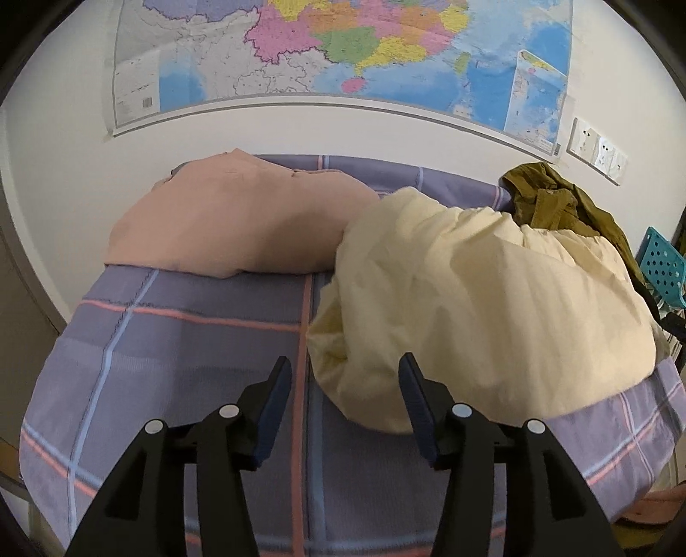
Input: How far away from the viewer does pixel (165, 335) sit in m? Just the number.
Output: 0.159
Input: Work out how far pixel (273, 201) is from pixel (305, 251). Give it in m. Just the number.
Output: 0.064
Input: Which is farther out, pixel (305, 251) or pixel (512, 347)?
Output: pixel (305, 251)
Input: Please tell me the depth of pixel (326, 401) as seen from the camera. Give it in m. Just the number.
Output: 0.143
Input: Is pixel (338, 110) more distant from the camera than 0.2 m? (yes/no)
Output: Yes
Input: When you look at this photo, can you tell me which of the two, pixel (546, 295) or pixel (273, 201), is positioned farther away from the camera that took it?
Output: pixel (273, 201)
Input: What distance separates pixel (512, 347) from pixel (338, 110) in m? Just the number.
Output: 0.400
